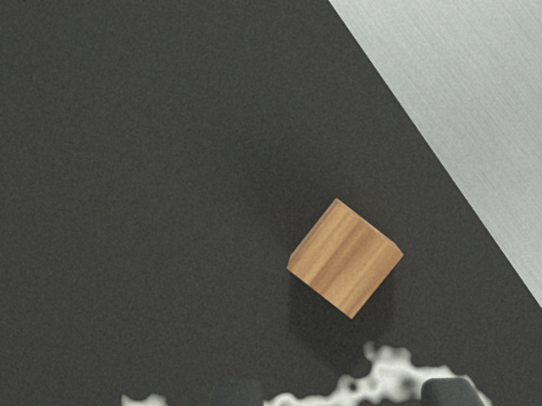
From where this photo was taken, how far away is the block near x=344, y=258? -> 202 mm
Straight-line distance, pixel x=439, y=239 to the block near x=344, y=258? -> 41 mm
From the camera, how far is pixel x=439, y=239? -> 224 mm
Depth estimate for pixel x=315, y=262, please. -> 202 mm
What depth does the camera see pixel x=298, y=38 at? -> 223 mm
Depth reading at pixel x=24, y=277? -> 236 mm
